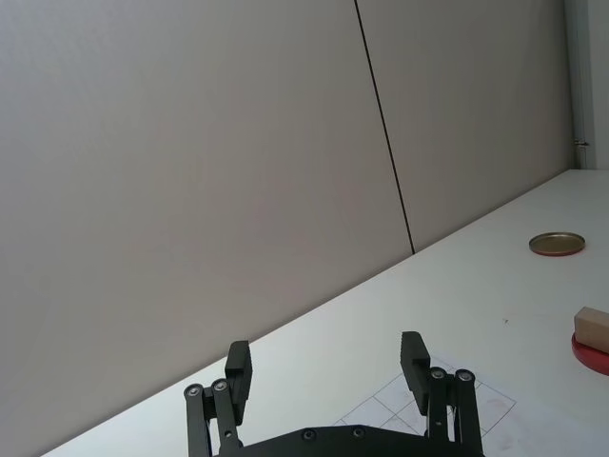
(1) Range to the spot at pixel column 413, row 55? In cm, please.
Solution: 56.9
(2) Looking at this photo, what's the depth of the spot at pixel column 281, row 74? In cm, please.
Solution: 47.7
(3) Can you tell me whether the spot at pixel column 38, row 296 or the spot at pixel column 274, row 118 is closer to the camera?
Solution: spot at pixel column 38, row 296
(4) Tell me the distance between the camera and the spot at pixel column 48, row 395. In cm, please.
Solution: 39.5
